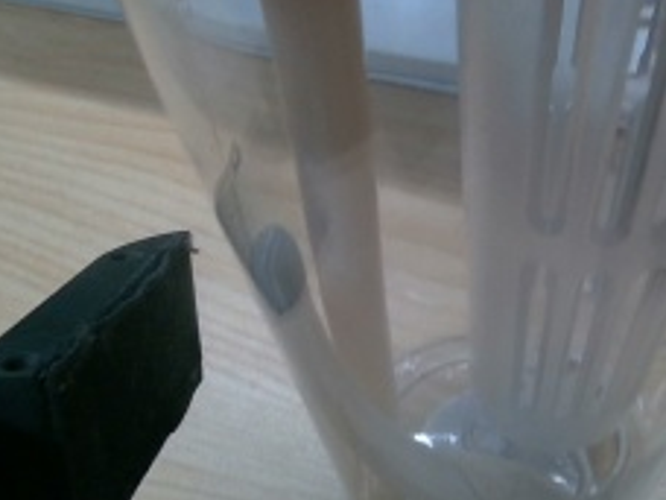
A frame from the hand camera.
The spot at (235, 475) is at a depth of 16.6 cm.
Between the spot at (68, 10) and the spot at (354, 480), the distance is 29.6 cm.
The range from the camera to the spot at (56, 74) is 30.3 cm.
The straight-line distance between the spot at (290, 416) and the spot at (217, 255) is 6.4 cm.
As the crow flies, the spot at (33, 92) to the spot at (235, 475) is 21.2 cm.
In terms of distance to the camera, between the spot at (217, 255) and the spot at (33, 92) the larger belongs to the spot at (33, 92).
